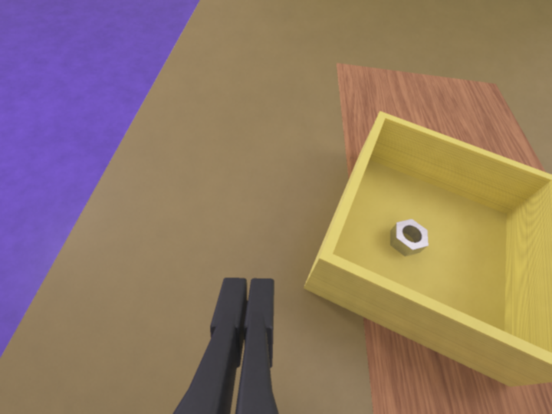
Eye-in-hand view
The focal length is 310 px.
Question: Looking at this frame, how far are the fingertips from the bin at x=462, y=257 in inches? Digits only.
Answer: 8.8

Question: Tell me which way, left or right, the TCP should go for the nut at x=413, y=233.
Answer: right

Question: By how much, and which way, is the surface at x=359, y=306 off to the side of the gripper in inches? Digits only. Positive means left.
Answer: -2.7

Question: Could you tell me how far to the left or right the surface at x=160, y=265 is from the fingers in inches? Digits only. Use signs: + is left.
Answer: 3.1

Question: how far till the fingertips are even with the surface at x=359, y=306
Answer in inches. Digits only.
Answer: 3.3

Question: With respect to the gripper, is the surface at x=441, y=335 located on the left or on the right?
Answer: right

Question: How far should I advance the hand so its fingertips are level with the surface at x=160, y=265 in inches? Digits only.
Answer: 4.2

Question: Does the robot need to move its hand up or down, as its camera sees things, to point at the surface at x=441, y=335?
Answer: down

